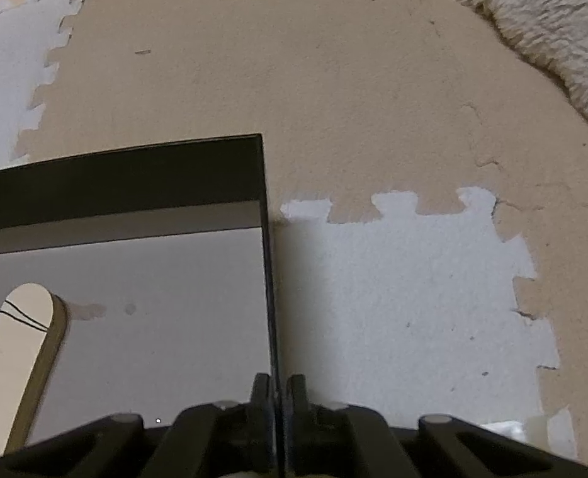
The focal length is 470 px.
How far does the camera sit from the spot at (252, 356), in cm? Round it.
20
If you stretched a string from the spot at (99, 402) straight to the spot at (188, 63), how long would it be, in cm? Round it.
23
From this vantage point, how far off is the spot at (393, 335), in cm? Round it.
21
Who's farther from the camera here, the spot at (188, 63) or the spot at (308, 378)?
spot at (188, 63)
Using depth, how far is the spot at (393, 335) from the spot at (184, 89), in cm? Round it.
20
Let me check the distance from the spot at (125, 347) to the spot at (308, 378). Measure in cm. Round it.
9
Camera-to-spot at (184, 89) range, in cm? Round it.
29
